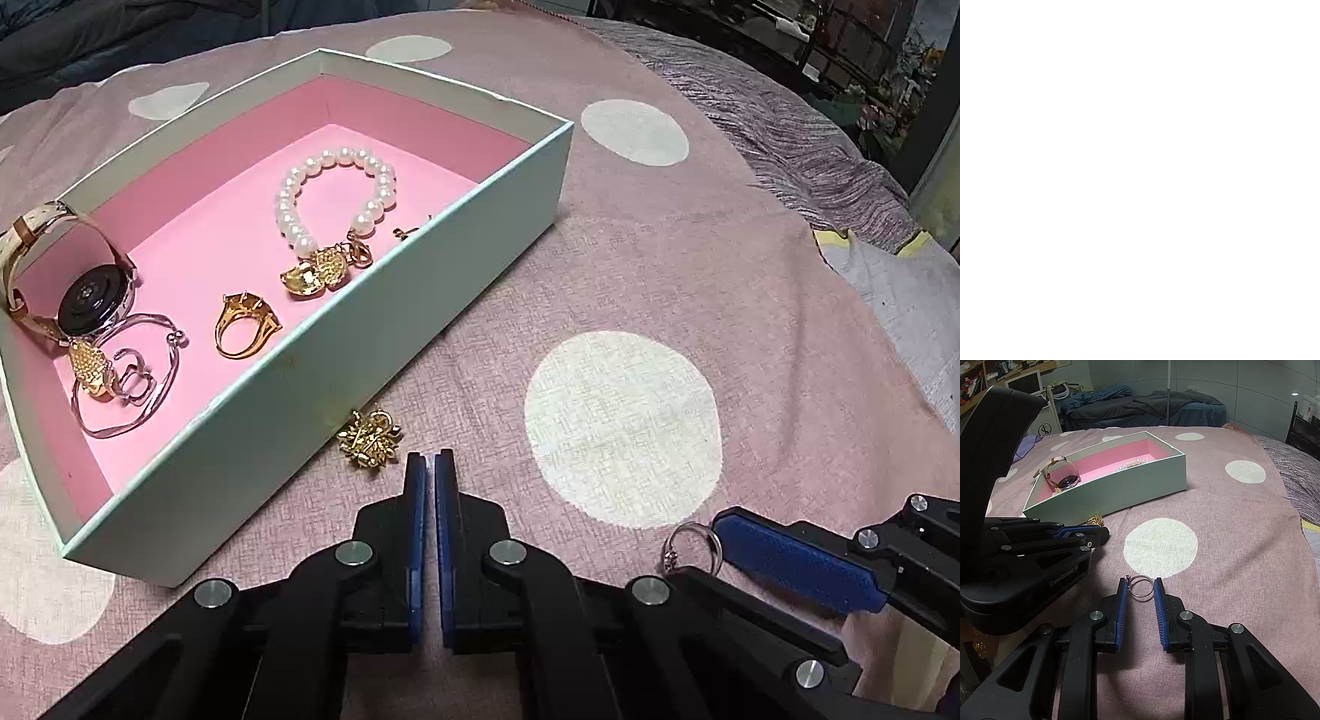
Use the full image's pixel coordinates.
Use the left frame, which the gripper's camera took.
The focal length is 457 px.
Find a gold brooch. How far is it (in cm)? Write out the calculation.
Pixel: (370, 434)
Edges: (337, 439), (401, 439)
Apparent size = 401 − 337 = 64 px
Actual size ≈ 1.9 cm
Depth = focal length × actual size / apparent size = 457 × 1.9 / 64 = 13.6 cm
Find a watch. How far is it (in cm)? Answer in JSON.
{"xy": [75, 286], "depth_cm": 16.0}
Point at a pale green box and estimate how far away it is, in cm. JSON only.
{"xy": [358, 360], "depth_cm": 11.9}
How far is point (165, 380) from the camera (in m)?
0.14
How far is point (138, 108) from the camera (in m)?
0.26
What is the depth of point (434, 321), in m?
0.14
